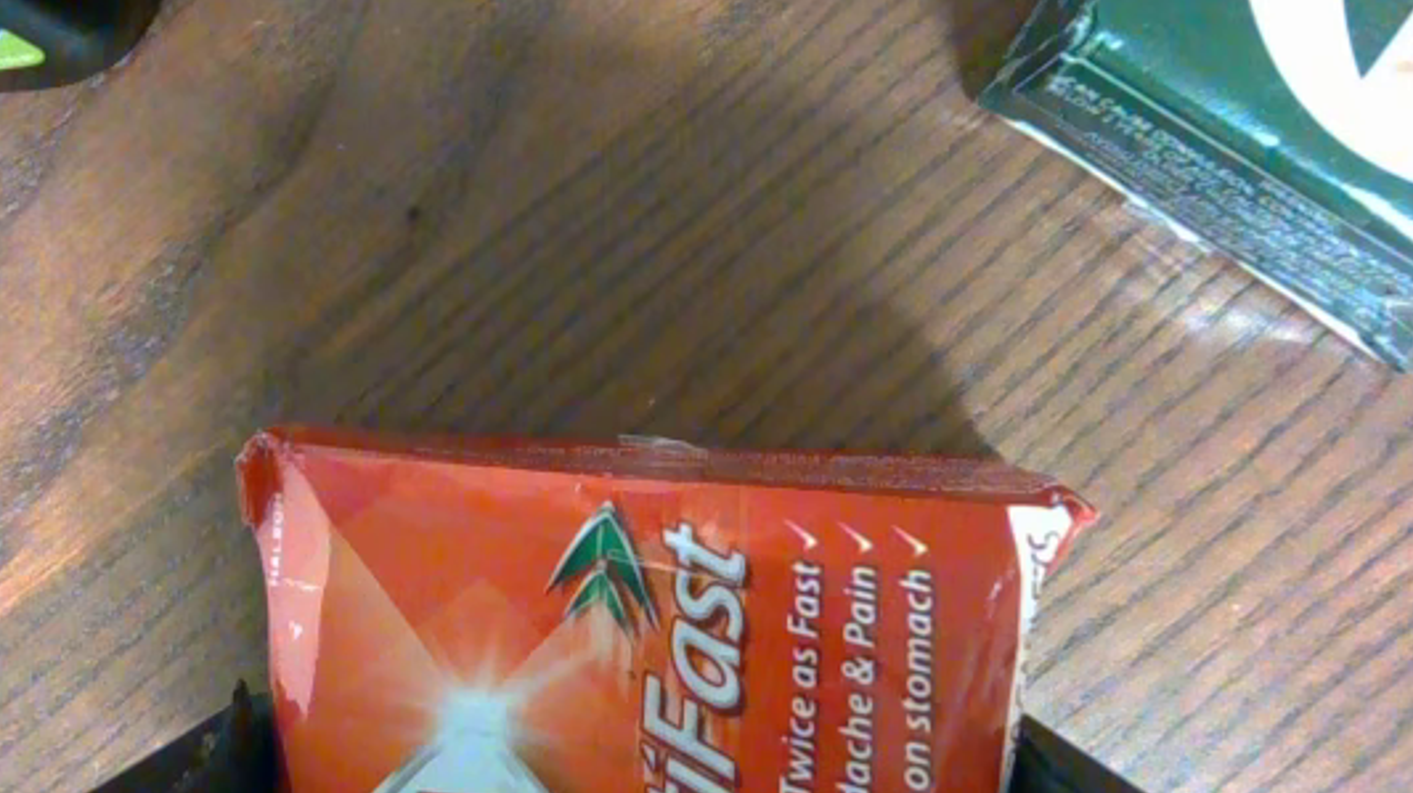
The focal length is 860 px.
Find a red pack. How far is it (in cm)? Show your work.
Location: (634, 645)
Edges: (271, 681), (1019, 681)
Apparent size = 1019 - 271 = 748 px
Real size ~ 6.9 cm
Depth = focal length * real size / apparent size = 860 * 6.9 / 748 = 7.9 cm
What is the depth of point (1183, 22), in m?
0.081
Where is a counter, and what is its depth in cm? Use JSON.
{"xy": [581, 221], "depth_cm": 11.0}
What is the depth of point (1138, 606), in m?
0.109
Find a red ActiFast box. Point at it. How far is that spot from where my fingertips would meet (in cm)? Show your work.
Where the fingertips would meet: pixel (624, 771), depth ~ 9.5 cm
Red ActiFast box: pixel (634, 698), depth ~ 7.9 cm
Forward = object depth - fingertip depth = 7.9 - 9.5 = -1.6 cm
Right of the fingertips ~ 0.1 cm
Down from the fingertips ~ -1.2 cm
Straight-line distance = sqrt(forward**2 + right**2 + down**2) = sqrt((-1.6)**2 + 0.1**2 + (-1.2)**2) = 2.0 cm
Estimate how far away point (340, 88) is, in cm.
11.1
